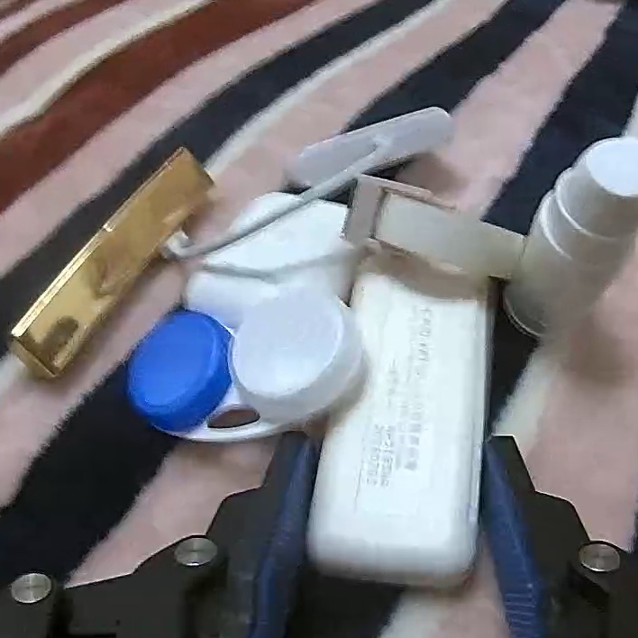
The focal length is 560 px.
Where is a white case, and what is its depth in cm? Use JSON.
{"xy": [397, 486], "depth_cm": 10.8}
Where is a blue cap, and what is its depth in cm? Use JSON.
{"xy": [177, 380], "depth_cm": 12.5}
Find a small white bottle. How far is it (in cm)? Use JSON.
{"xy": [587, 218], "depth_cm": 11.2}
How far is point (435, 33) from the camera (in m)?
0.271
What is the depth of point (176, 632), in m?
0.061
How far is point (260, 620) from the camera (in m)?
0.069
